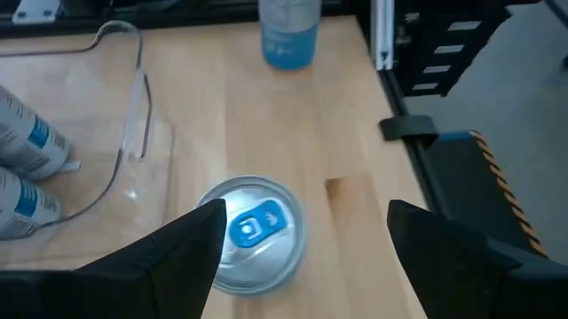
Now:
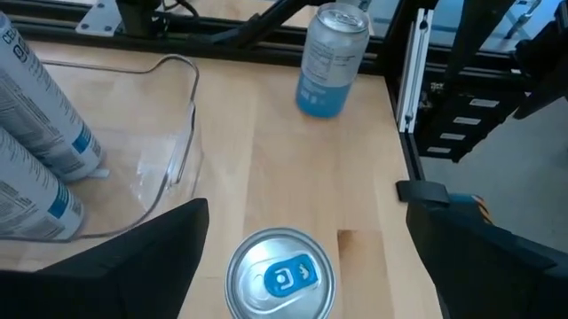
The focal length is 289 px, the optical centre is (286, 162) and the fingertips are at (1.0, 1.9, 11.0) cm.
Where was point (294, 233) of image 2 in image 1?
[257, 181]
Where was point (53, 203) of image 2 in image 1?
[19, 202]
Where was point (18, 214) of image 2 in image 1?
out of view
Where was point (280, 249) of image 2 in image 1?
[244, 200]
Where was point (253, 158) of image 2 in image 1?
[227, 123]
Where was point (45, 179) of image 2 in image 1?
[2, 179]
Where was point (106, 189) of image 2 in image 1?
[81, 180]
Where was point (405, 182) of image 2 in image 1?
[388, 121]
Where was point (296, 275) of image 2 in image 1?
[263, 223]
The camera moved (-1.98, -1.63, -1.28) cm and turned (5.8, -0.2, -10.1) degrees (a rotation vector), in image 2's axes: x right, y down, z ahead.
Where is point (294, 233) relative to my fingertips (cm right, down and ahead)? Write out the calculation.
In image 1: (257, 181)
Lens distortion: small
Without the rotation = (257, 181) rotated by (-5.8, 0.2, 10.1) degrees = (252, 205)
Parallax in x = 252 − 294 = -42 px
Pixels from centre = 252 − 286 = -34 px
Depth = (focal length × move right − pixels from centre × move ahead) / parallax = (289 × (-1.98) − (-34) × (-1.28)) / (-42) = (-572.22 − 43.52) / (-42) = -615.74 / (-42) = 14.7 cm
Right of the camera = (x − centre x) × depth / focal length = (294 − 286) × 14.7 / 289 = 0.4 cm
Down from the camera = (y − centre y) × depth / focal length = (233 − 162) × 14.7 / 289 = 3.6 cm
Offset = (right, down, depth) − fingertips = (0.4, 3.6, 14.7) − (1.0, 1.9, 11.0) = (-0.6, 1.7, 3.7) cm
Would closing now pinch that exact spot? no
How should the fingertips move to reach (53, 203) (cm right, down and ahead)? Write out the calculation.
In image 1: (19, 202)
Lens distortion: small
Without the rotation = (19, 202) rotated by (-5.8, 0.2, 10.1) degrees = (12, 184)
Parallax in x = 12 − 53 = -41 px
Pixels from centre = 12 − 286 = -274 px
Depth = (focal length × move right − pixels from centre × move ahead) / parallax = (289 × (-1.98) − (-274) × (-1.28)) / (-41) = (-572.22 − 350.72) / (-41) = -922.94 / (-41) = 22.5 cm
Right of the camera ≈ -18.4 cm
Down from the camera ≈ 3.2 cm
Offset = (right, down, depth) − fingertips = (-18.4, 3.2, 22.5) − (1.0, 1.9, 11.0) = (-19.4, 1.3, 11.5) cm
Would closing now pinch that exact spot? no
